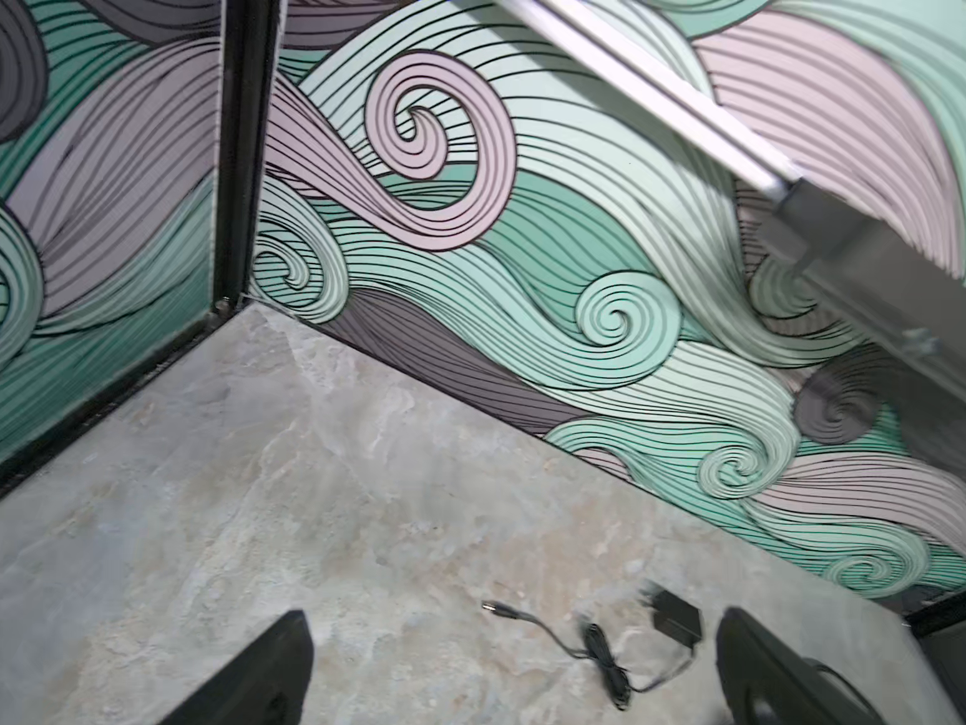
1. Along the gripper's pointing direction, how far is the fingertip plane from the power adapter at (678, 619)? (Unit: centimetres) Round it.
24
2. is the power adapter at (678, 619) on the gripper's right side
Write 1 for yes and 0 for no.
1
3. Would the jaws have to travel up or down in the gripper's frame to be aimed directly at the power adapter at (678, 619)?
down
